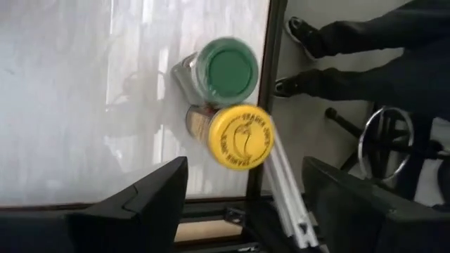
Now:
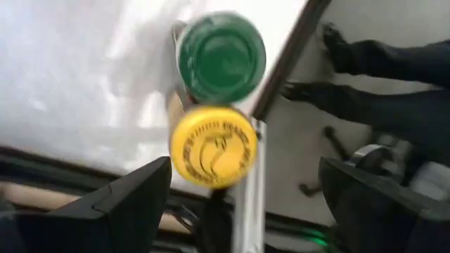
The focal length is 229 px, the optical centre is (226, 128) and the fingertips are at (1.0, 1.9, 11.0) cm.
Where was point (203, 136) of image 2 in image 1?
[232, 130]
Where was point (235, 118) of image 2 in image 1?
[250, 109]
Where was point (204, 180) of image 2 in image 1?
[242, 164]
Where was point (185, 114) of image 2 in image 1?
[212, 119]
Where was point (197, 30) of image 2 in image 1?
[207, 54]
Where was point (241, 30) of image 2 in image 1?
[234, 46]
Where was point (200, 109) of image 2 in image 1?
[223, 111]
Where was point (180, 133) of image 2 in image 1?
[214, 133]
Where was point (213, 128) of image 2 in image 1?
[237, 122]
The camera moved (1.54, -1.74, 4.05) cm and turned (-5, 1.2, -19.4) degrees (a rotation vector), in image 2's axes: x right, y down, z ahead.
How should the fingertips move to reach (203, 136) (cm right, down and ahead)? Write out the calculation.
In image 1: (232, 130)
Lens distortion: small
Without the rotation = (232, 130) rotated by (5, -1.2, 19.4) degrees = (230, 111)
Disparity in x = 230 - 203 = 27 px
Pixels from centre = 230 - 226 = 4 px
Depth = (focal length * move right - pixels from centre * move ahead) / disparity = (229 * 1.54 - 4 * 4.05) / 27 = (352.66 - 16.2) / 27 = 336.46 / 27 = 12.5 cm
Right of the camera = (x - centre x) * depth / focal length = (203 - 226) * 12.5 / 229 = -1.3 cm
Down from the camera = (y - centre y) * depth / focal length = (136 - 128) * 12.5 / 229 = 0.4 cm
Offset = (right, down, depth) - fingertips = (-1.3, 0.4, 12.5) - (1.0, 1.9, 11.0) = (-2.3, -1.5, 1.5) cm
Between the fingers? no
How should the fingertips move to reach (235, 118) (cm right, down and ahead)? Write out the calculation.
In image 1: (250, 109)
Lens distortion: small
Without the rotation = (250, 109) rotated by (5, -1.2, 19.4) degrees = (254, 97)
Disparity in y = 97 - 118 = -21 px
Pixels from centre = 97 - 128 = -31 px
Depth = (focal length * move down - pixels from centre * move ahead) / disparity = (229 * (-1.74) - (-31) * 4.05) / (-21) = (-398.46 - (-125.55)) / (-21) = -272.91 / (-21) = 13.0 cm
Right of the camera = (x - centre x) * depth / focal length = (235 - 226) * 13.0 / 229 = 0.5 cm
Down from the camera = (y - centre y) * depth / focal length = (118 - 128) * 13.0 / 229 = -0.6 cm
Offset = (right, down, depth) - fingertips = (0.5, -0.6, 13.0) - (1.0, 1.9, 11.0) = (-0.5, -2.5, 2.0) cm
Between the fingers? no
